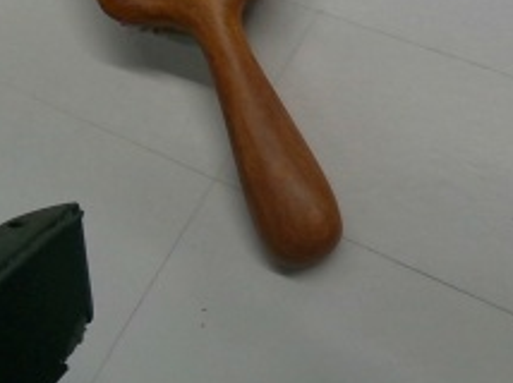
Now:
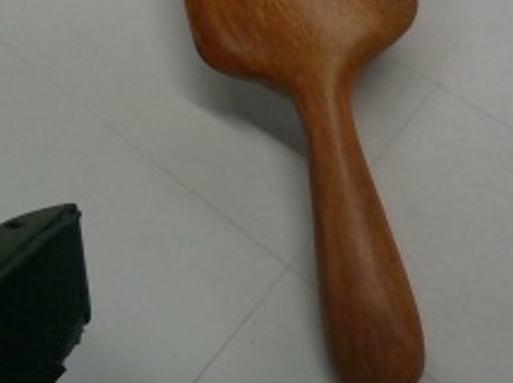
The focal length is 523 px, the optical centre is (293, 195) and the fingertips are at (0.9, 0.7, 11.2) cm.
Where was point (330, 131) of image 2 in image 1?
[226, 49]
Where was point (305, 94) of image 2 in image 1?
[200, 24]
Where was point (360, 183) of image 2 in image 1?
[259, 86]
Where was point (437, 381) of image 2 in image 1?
[358, 243]
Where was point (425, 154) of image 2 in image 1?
[317, 67]
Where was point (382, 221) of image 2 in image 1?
[284, 114]
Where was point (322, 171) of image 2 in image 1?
[225, 83]
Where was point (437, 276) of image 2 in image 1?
[343, 160]
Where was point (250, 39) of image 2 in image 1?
out of view
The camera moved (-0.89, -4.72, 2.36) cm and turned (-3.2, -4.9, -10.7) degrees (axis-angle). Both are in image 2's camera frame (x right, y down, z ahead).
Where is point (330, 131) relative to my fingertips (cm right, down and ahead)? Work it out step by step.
Same point in image 1: (226, 49)
Lens distortion: small
With the camera's turn undone = (226, 49) rotated by (3.2, 4.9, 10.7) degrees = (301, 12)
Shift in y = 12 − 131 = -119 px
Pixels from centre = 12 − 195 = -183 px
Depth = (focal length × move down − pixels from centre × move ahead) ÷ shift = (523 × (-4.72) − (-183) × 2.36) ÷ (-119) = (-2468.56 − (-431.88)) ÷ (-119) = -2036.68 ÷ (-119) = 17.1 cm
Right of the camera = (x − centre x) × depth ÷ focal length = (330 − 293) × 17.1 ÷ 523 = 1.2 cm
Down from the camera = (y − centre y) × depth ÷ focal length = (131 − 195) × 17.1 ÷ 523 = -2.1 cm
Offset = (right, down, depth) − fingertips = (1.2, -2.1, 17.1) − (0.9, 0.7, 11.2) = (0.3, -2.8, 5.9) cm
Would closing now pinch that exact spot? no
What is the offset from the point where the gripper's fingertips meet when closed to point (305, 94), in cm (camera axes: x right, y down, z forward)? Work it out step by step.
Same point in image 1: (200, 24)
Lens distortion: small
With the camera's turn undone = (200, 24) rotated by (3.2, 4.9, 10.7) degrees = (280, -18)
Shift in y = -18 − 94 = -112 px
Pixels from centre = -18 − 195 = -213 px
Depth = (focal length × move down − pixels from centre × move ahead) ÷ shift = (523 × (-4.72) − (-213) × 2.36) ÷ (-112) = (-2468.56 − (-502.68)) ÷ (-112) = -1965.88 ÷ (-112) = 17.6 cm
Right of the camera = (x − centre x) × depth ÷ focal length = (305 − 293) × 17.6 ÷ 523 = 0.4 cm
Down from the camera = (y − centre y) × depth ÷ focal length = (94 − 195) × 17.6 ÷ 523 = -3.4 cm
Offset = (right, down, depth) − fingertips = (0.4, -3.4, 17.6) − (0.9, 0.7, 11.2) = (-0.5, -4.1, 6.4) cm
Would closing now pinch that exact spot? no
